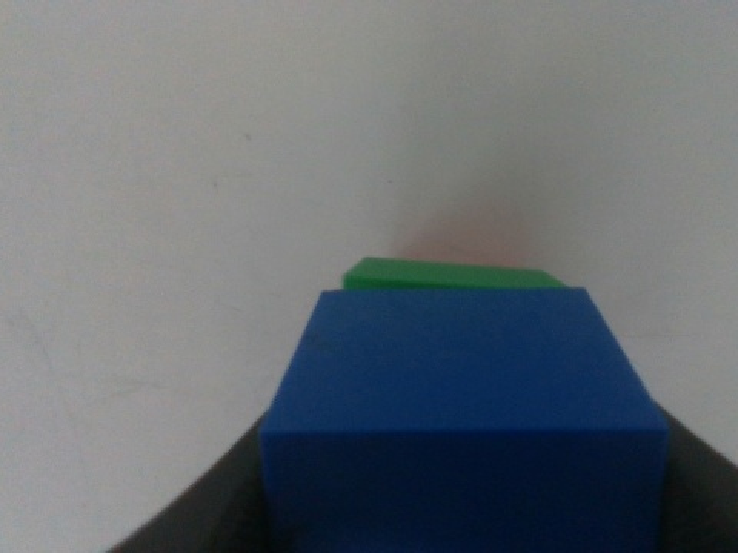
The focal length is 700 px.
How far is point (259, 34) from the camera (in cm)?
23.8
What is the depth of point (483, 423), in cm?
10.2
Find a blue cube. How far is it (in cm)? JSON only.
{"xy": [465, 430], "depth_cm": 10.1}
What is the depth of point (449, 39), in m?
0.242
